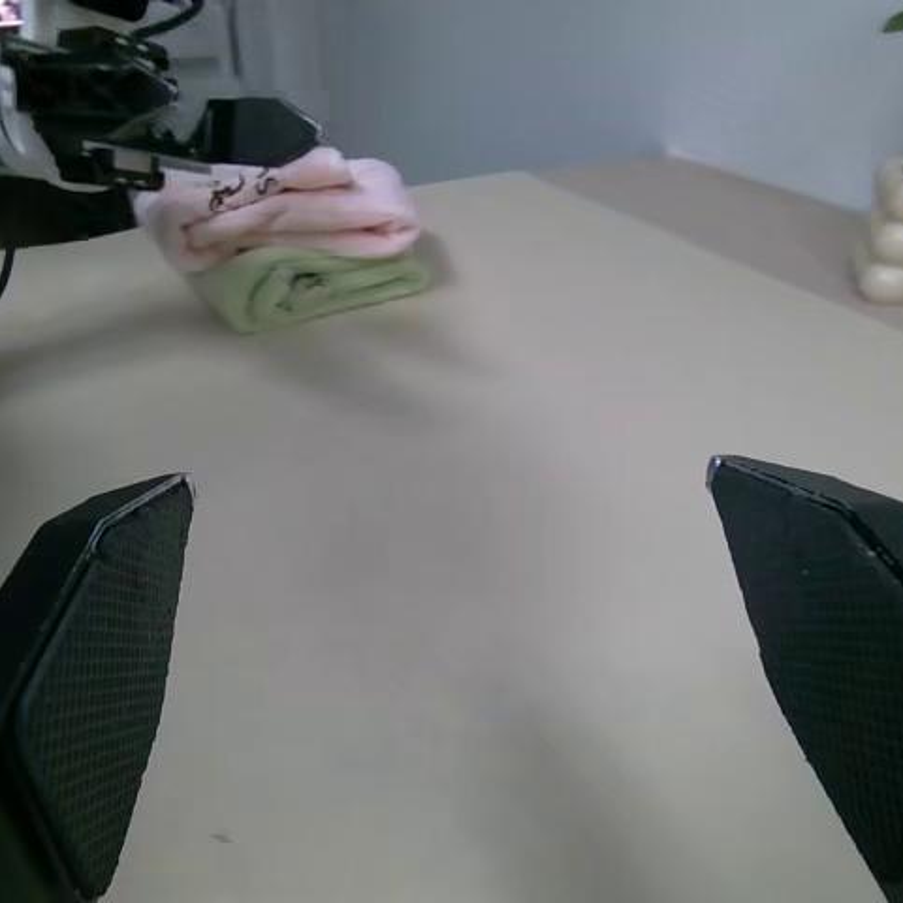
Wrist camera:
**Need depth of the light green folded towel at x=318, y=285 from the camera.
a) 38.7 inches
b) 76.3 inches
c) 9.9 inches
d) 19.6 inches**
d

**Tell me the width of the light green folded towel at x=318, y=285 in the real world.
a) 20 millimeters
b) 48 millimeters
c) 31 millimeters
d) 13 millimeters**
b

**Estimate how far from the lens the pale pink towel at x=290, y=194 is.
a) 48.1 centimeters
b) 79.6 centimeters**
a

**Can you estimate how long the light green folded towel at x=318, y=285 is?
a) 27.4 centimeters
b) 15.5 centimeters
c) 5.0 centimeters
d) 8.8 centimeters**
b

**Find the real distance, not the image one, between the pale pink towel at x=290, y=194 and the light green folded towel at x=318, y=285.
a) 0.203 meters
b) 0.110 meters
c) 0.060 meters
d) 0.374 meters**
c

